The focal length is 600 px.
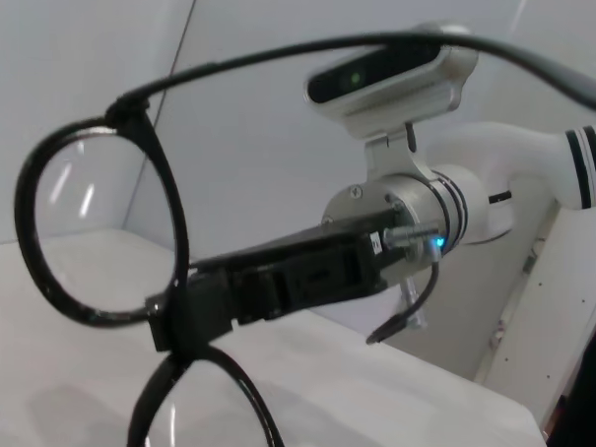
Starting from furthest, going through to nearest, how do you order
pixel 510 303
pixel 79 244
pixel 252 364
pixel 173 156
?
pixel 510 303
pixel 173 156
pixel 79 244
pixel 252 364

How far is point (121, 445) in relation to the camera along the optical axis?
36.6 cm

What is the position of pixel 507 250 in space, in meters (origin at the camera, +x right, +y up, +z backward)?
(0.655, -0.085, -1.889)

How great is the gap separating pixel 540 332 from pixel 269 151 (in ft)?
4.497

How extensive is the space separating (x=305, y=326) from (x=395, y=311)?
132 millimetres

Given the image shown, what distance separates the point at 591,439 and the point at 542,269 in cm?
90.4

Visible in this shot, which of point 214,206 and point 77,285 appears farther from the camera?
point 214,206

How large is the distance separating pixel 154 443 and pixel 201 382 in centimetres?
10.4

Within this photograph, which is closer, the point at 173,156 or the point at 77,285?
the point at 77,285

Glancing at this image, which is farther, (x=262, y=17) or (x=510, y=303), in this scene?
(x=510, y=303)

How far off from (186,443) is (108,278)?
286 mm

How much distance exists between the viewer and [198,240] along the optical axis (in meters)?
0.820

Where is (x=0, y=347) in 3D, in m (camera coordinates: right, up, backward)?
(-0.209, -0.087, -0.425)

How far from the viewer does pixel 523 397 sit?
185.5cm

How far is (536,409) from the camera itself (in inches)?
73.06

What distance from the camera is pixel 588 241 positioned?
1.791 metres

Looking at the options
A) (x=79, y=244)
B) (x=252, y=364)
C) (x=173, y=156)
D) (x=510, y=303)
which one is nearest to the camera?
(x=252, y=364)

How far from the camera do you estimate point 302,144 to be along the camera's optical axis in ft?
2.552

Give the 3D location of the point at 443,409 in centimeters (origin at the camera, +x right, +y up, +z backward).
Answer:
(15.1, -19.2, -62.5)

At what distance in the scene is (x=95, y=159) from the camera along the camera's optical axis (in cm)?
71.3

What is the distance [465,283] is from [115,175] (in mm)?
1398

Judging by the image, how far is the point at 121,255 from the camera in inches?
28.60

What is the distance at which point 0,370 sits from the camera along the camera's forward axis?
1.299 feet
